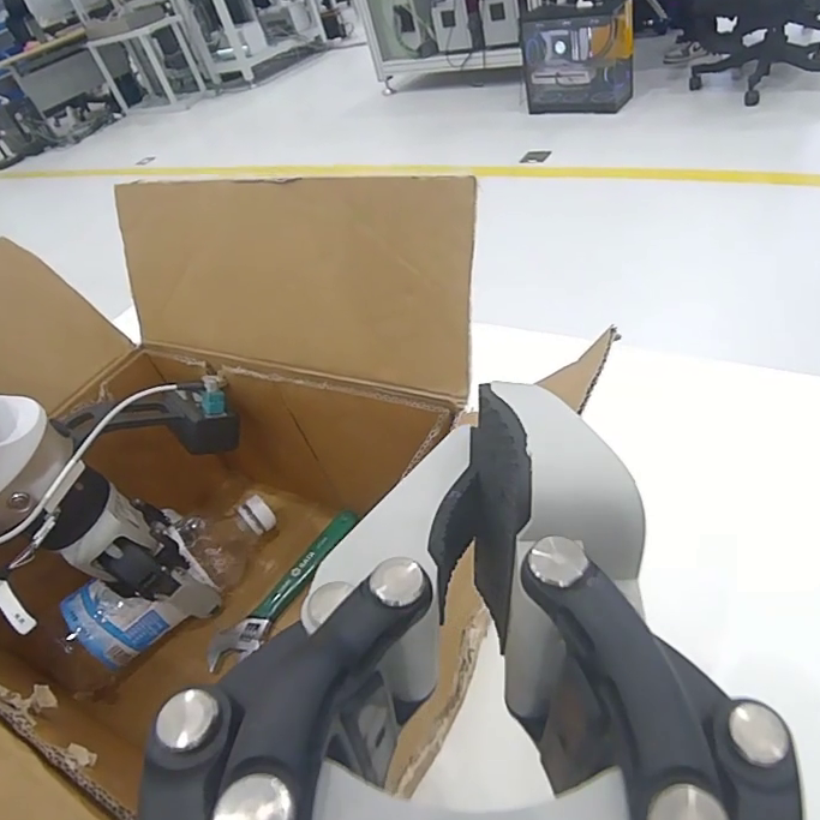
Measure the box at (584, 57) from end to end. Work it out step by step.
Real size: about 49.3 cm
Edges: (523, 60), (631, 55)
Size in pixels = sqrt((631 - 523)^2 + (60 - 55)^2) = 108 px
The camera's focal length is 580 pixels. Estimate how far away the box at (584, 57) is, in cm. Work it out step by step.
Distance from the camera = focal length * real size / size in pixels = 580 * 49.3 / 108 = 264.8 cm
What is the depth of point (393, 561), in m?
0.092
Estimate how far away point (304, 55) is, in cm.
460.2
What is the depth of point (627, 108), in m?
2.582
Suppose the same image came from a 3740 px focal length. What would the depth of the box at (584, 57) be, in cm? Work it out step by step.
Distance from the camera = focal length * real size / size in pixels = 3740 * 49.3 / 108 = 1707.2 cm
